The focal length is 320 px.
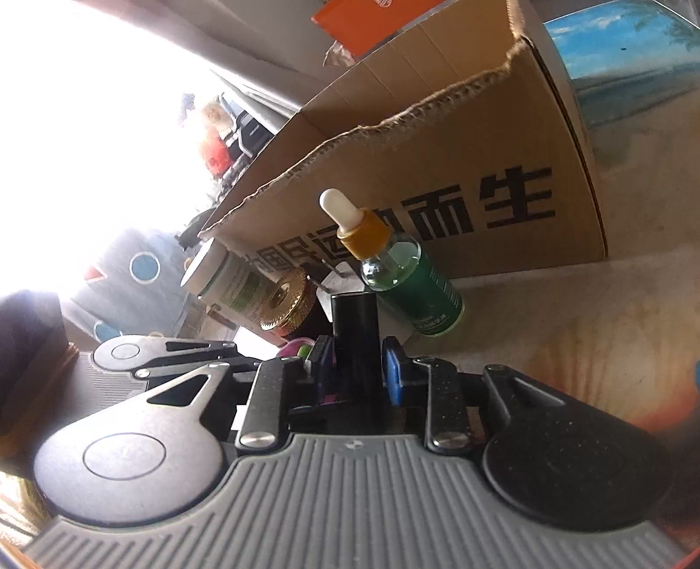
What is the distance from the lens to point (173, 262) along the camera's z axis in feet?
7.104

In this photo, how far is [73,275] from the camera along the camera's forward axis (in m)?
1.653

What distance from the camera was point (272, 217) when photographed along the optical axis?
23.5 cm

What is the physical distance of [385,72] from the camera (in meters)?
0.326

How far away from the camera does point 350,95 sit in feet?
1.216

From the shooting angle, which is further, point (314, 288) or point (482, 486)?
point (314, 288)

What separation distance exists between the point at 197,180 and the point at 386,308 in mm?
2467

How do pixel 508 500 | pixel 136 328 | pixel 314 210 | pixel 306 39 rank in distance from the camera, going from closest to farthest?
pixel 508 500 → pixel 314 210 → pixel 306 39 → pixel 136 328

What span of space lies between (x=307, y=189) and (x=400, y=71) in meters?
0.227

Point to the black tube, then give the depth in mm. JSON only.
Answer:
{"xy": [353, 324], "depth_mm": 135}

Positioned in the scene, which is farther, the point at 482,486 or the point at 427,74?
the point at 427,74

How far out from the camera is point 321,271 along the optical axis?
277 mm

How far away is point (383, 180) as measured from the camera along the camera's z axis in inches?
6.44

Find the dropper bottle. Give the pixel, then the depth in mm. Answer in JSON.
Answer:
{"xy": [394, 272], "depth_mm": 173}

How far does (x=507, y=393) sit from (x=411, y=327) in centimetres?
14.2

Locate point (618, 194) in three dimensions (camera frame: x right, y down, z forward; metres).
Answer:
(0.173, -0.048, 0.159)

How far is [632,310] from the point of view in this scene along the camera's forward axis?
0.398 feet

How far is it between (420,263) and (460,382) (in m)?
0.091

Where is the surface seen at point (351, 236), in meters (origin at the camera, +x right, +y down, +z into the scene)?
(-0.001, -0.016, 0.162)
